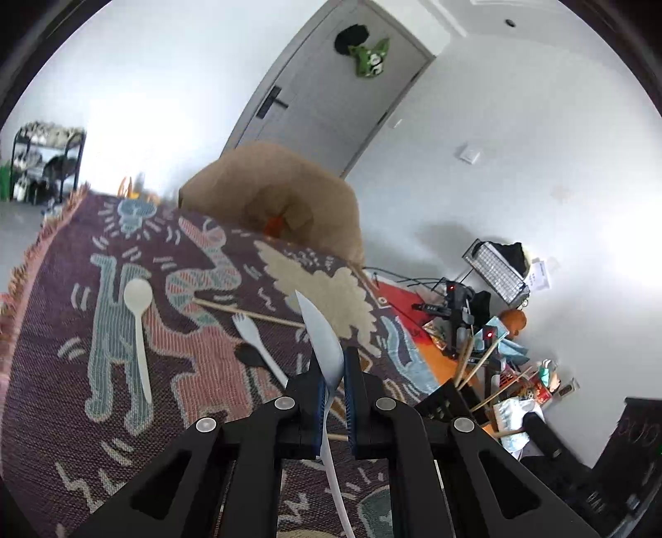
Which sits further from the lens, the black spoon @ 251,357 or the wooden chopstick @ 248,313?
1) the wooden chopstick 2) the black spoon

1

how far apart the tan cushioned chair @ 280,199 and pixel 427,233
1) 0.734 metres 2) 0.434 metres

1

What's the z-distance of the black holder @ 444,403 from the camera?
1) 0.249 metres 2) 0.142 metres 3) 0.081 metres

1

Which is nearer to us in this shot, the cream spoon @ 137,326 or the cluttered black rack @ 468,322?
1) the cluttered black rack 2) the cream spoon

2

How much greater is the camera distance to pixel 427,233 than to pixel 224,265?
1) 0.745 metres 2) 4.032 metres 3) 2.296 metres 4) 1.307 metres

1

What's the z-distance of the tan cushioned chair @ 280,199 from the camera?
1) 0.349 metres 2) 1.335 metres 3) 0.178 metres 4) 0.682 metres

4

